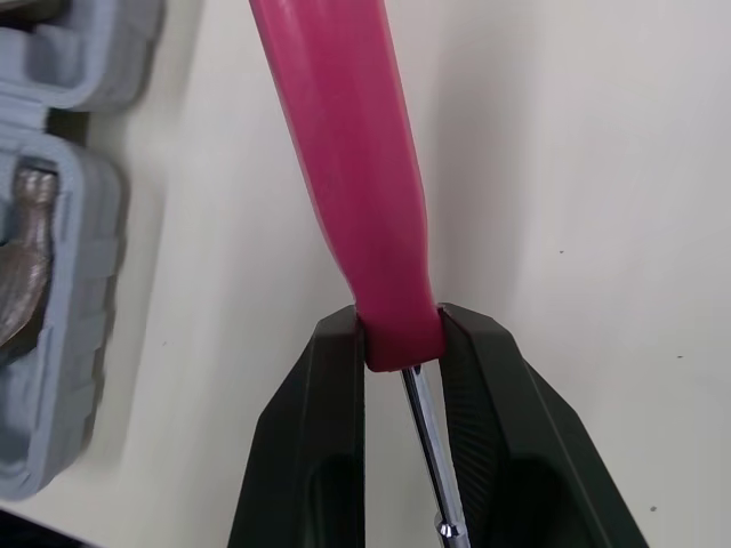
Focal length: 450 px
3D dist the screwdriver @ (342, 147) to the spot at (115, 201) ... 103mm
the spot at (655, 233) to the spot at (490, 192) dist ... 42mm
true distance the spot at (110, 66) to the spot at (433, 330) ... 119mm
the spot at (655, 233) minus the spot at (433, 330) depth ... 24mm
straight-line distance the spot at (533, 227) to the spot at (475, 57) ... 47mm
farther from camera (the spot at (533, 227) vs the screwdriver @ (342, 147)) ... The spot at (533, 227)
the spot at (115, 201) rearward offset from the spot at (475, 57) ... 27mm
